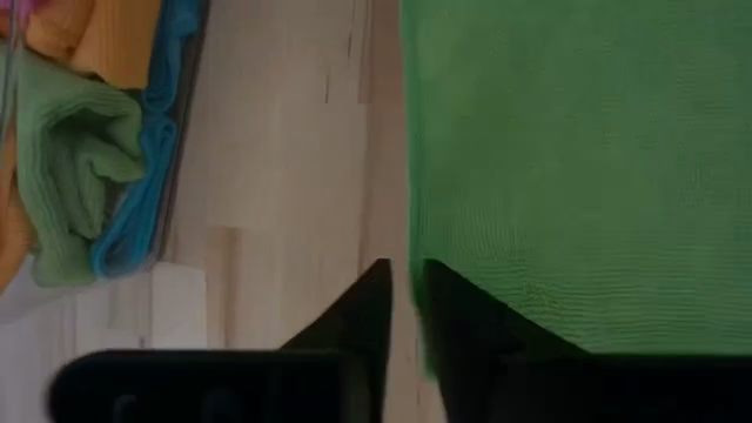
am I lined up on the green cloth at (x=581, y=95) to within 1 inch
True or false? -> false
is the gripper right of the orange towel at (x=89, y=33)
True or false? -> true
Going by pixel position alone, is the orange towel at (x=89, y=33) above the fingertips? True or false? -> true
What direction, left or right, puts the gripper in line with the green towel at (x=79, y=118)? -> left
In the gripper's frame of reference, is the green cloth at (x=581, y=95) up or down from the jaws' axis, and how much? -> up 1.9 inches
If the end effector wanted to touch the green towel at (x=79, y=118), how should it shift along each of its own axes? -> left 5.8 inches, up 1.5 inches and forward 3.1 inches
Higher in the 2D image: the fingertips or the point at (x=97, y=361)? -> the fingertips
